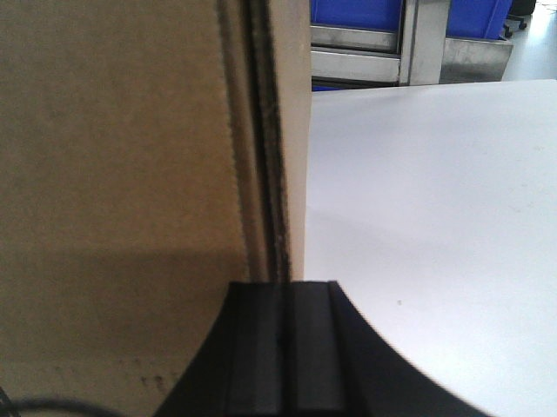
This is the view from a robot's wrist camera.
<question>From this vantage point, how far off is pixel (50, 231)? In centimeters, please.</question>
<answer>10.6 cm</answer>
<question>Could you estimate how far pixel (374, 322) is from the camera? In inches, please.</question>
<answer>12.0 in</answer>
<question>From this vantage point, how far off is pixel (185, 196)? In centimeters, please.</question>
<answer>9.9 cm</answer>
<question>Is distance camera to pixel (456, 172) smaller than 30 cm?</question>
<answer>no</answer>
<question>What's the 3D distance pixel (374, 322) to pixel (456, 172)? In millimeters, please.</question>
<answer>232 mm</answer>
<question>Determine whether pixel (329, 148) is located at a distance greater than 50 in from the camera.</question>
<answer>no</answer>
